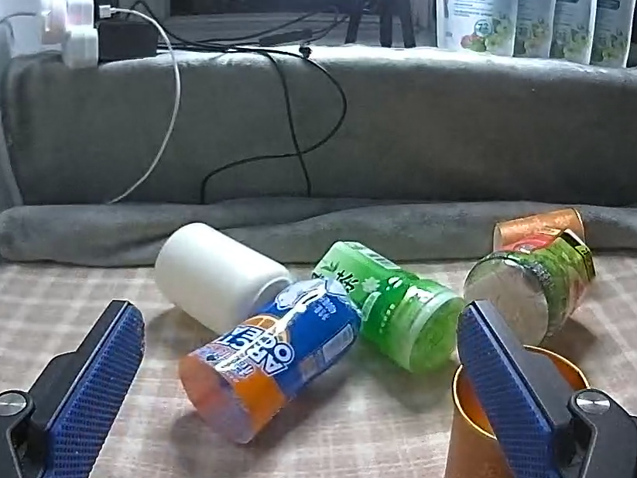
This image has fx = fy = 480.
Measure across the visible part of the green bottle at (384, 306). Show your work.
True size ~ 5.7 cm
Edges: (368, 340), (404, 269)
Size in pixels = sqrt((404 - 368)**2 + (340 - 269)**2) = 80 px
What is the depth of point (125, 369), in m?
0.098
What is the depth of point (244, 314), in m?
0.317
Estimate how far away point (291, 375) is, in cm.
26.9
